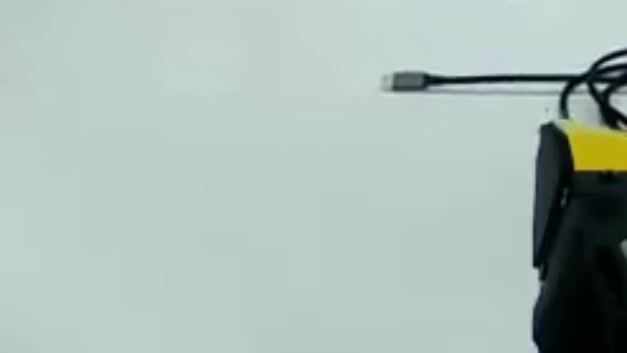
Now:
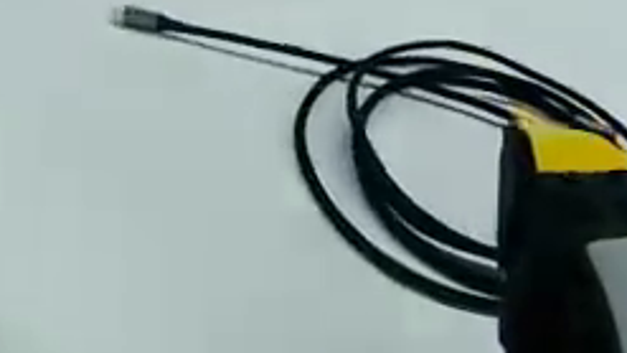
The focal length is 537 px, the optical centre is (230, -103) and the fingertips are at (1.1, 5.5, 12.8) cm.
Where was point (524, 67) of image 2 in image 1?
out of view
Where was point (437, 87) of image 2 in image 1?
out of view
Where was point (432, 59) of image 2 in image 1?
out of view
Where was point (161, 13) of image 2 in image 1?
[425, 73]
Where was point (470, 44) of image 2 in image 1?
out of view
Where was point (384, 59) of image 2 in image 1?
[598, 70]
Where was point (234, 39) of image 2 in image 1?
[488, 80]
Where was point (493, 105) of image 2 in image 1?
out of view
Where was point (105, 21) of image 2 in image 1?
[375, 89]
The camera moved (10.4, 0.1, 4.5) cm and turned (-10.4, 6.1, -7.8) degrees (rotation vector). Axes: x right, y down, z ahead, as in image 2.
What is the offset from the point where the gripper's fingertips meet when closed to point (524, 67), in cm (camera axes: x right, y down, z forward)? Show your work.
Same point in image 1: out of view, so can't triangulate
Depth by eye ≈ 25.0 cm
Right of the camera ≈ 15.9 cm
Down from the camera ≈ 9.2 cm
Offset = (right, down, depth) − fingertips = (15.9, 9.2, 25.0) − (1.1, 5.5, 12.8) = (14.8, 3.7, 12.2) cm
If I closed now, would that point be between the fingertips? no
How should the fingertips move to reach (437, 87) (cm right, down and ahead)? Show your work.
Same point in image 1: out of view, so can't triangulate
Depth by eye ≈ 23.2 cm
Right of the camera ≈ 9.9 cm
Down from the camera ≈ 9.1 cm
Offset = (right, down, depth) − fingertips = (9.9, 9.1, 23.2) − (1.1, 5.5, 12.8) = (8.8, 3.6, 10.4) cm
If I closed now, would that point be between the fingertips? no
